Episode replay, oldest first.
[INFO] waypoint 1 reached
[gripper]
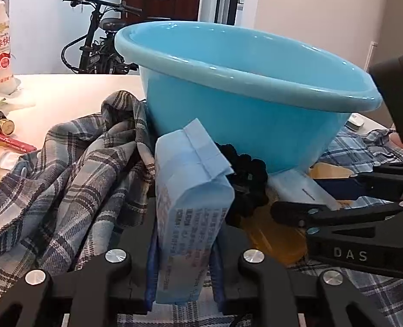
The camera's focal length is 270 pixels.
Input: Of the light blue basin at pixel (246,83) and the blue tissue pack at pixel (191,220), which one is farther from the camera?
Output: light blue basin
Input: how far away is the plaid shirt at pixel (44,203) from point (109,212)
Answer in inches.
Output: 2.1
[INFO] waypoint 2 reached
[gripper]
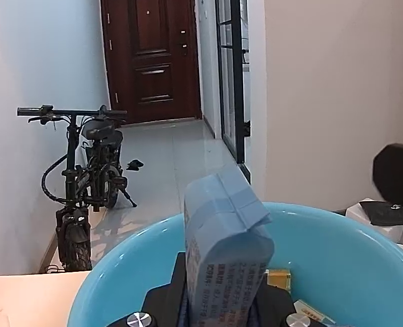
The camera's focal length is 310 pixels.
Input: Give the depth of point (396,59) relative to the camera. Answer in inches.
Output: 54.5
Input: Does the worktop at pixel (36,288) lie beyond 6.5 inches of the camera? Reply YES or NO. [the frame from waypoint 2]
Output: YES
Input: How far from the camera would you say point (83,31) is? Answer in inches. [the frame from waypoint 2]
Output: 104.0
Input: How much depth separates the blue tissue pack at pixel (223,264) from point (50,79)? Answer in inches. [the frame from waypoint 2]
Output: 69.1
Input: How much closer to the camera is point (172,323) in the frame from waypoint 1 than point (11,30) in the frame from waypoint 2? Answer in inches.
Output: 43.6
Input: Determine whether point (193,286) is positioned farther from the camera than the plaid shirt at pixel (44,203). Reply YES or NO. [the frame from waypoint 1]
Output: NO
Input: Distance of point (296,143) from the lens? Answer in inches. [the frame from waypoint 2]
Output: 59.7
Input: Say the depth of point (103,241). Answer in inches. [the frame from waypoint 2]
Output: 67.3
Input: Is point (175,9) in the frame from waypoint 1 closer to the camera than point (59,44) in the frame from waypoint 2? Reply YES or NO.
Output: NO
